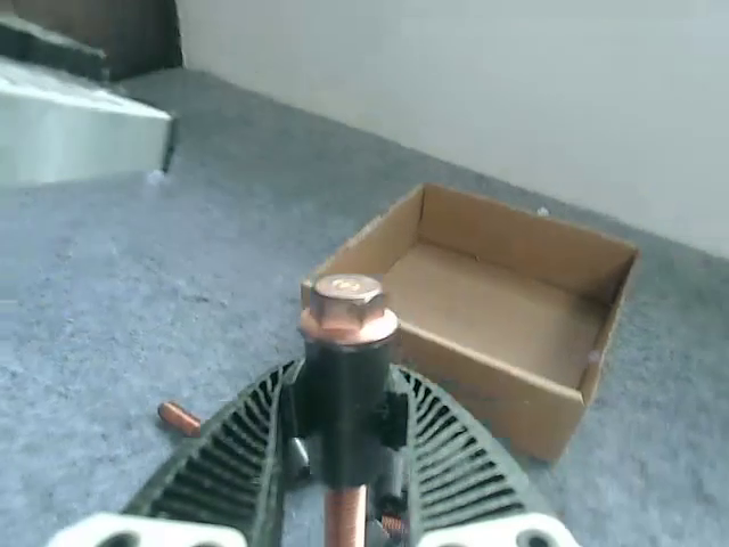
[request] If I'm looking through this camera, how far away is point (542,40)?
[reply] 41.9 cm
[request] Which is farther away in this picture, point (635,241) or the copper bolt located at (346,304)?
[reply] point (635,241)
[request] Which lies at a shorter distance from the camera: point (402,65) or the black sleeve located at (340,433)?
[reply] the black sleeve located at (340,433)
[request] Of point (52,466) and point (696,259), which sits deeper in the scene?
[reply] point (696,259)
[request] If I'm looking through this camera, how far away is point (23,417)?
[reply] 25.9 cm
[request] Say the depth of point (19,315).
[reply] 31.7 cm
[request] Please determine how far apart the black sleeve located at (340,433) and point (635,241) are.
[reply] 39.1 cm
